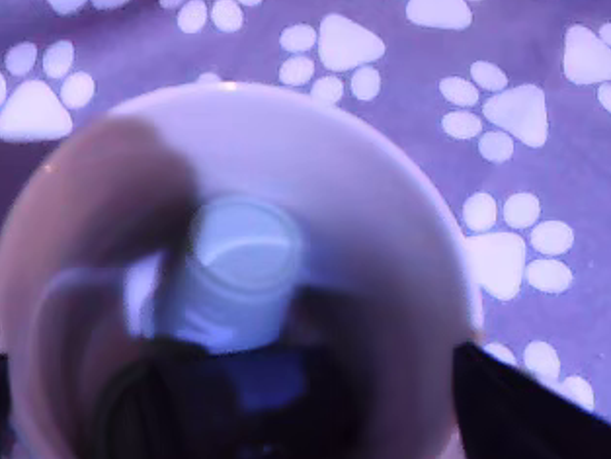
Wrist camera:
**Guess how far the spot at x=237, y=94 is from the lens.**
Roughly 16.1 centimetres

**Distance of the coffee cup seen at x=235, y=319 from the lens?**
Roughly 18.6 centimetres

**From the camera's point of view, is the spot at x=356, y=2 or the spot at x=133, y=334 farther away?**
The spot at x=356, y=2

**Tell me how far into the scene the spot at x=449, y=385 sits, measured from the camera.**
Roughly 14.8 centimetres

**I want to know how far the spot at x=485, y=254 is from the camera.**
Roughly 24.5 centimetres

